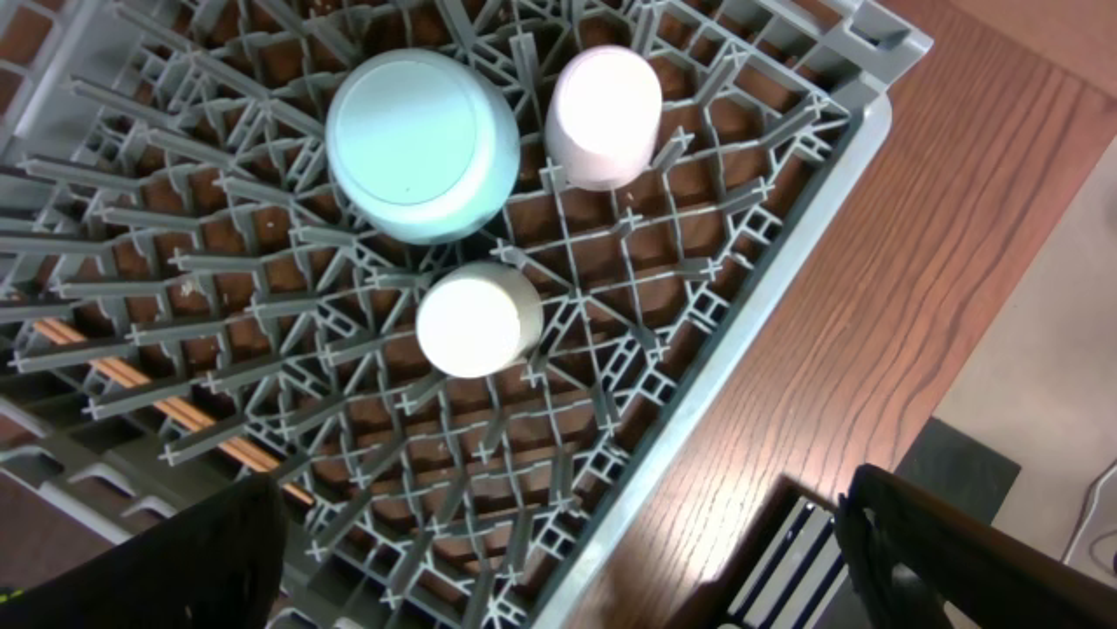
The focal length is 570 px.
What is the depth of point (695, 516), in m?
0.426
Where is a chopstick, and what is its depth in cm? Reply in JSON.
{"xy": [192, 418], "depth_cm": 41.3}
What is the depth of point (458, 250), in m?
0.404
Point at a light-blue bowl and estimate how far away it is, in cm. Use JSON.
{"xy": [421, 123], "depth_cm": 31.8}
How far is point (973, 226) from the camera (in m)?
0.405
